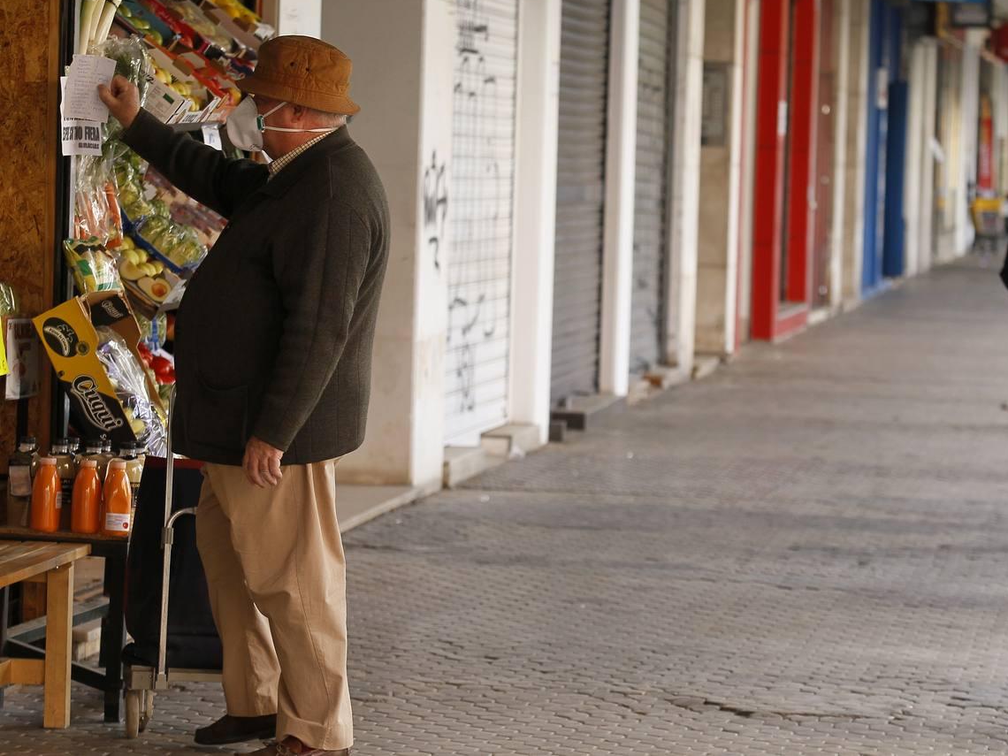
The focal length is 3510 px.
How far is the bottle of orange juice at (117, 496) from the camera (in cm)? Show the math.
Endpoints: (117, 457), (117, 536)
Real size ≈ 21.7 cm
Size in the image = 536 - 457 = 79 px
Depth = focal length × real size / size in the image = 3510 × 21.7 / 79 = 964.1 cm
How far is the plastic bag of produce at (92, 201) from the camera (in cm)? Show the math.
Endpoints: (101, 156), (96, 241)
Real size ≈ 26.0 cm
Size in the image = √((101 - 96)² + (241 - 156)²) = 85 px
Depth = focal length × real size / size in the image = 3510 × 26.0 / 85 = 1073.6 cm
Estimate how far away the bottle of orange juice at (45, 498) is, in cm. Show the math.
Endpoints: (48, 455), (43, 532)
Real size ≈ 21.6 cm
Size in the image = √((48 - 43)² + (532 - 455)²) = 77 px
Depth = focal length × real size / size in the image = 3510 × 21.6 / 77 = 984.6 cm
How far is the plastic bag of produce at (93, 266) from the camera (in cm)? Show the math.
Endpoints: (64, 241), (122, 290)
Real size ≈ 22.9 cm
Size in the image = √((122 - 64)² + (290 - 241)²) = 76 px
Depth = focal length × real size / size in the image = 3510 × 22.9 / 76 = 1057.6 cm
